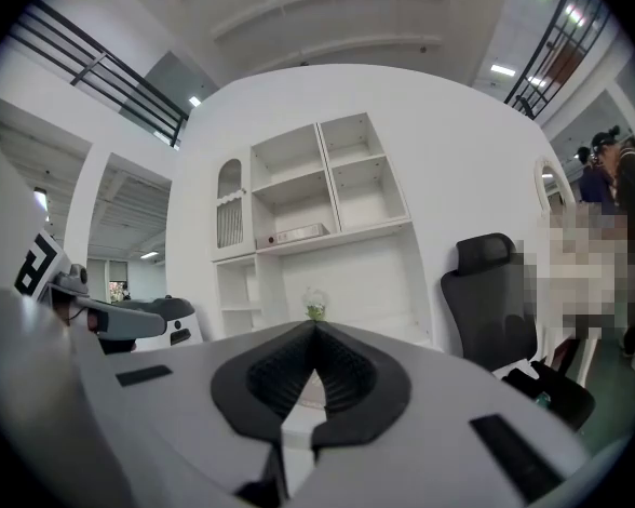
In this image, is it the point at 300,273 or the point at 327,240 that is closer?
the point at 327,240

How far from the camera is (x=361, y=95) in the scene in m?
0.926

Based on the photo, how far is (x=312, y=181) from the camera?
0.783 m

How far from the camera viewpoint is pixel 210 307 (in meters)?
1.088

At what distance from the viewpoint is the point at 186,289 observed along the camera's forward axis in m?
1.177

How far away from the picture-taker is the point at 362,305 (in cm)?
85.5

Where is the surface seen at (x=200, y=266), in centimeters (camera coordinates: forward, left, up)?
(113.9, 93.0, -11.0)

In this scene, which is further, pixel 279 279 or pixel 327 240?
pixel 279 279

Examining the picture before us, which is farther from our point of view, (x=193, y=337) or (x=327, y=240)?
(x=193, y=337)

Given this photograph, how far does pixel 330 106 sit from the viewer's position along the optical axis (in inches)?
38.24

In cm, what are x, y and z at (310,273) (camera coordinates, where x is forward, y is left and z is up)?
(93.7, 4.1, -11.6)

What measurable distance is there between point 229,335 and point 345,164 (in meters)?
1.052

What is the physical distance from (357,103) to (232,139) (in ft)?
3.665

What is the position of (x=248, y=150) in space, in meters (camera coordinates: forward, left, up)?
(0.803, 0.404, 0.595)

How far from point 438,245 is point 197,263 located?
5.517 feet

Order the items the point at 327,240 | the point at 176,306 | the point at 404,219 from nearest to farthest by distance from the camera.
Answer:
1. the point at 404,219
2. the point at 327,240
3. the point at 176,306

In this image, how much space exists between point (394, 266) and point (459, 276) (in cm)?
34.4

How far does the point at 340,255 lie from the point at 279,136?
2.530 ft

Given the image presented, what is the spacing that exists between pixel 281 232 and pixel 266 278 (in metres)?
0.247

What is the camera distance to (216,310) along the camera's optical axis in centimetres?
106.8

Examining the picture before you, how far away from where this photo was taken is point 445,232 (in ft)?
2.465

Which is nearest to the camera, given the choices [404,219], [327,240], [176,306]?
[404,219]

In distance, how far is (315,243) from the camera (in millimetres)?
756
